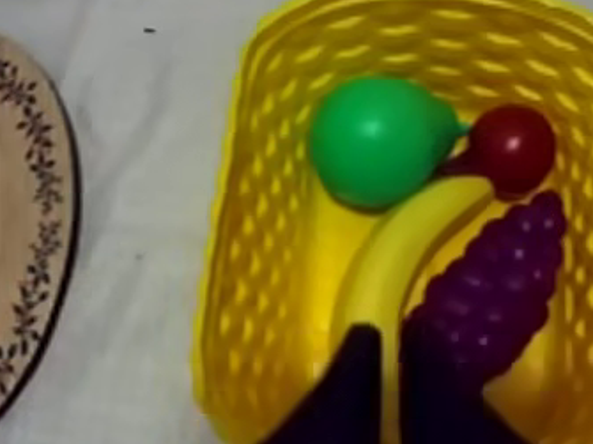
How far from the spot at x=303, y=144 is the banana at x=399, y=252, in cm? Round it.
7 centimetres
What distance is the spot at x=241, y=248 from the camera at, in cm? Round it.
29 centimetres
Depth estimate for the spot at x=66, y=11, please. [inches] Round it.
17 inches
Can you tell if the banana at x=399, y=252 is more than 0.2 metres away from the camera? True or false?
true
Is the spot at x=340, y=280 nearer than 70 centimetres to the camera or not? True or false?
true
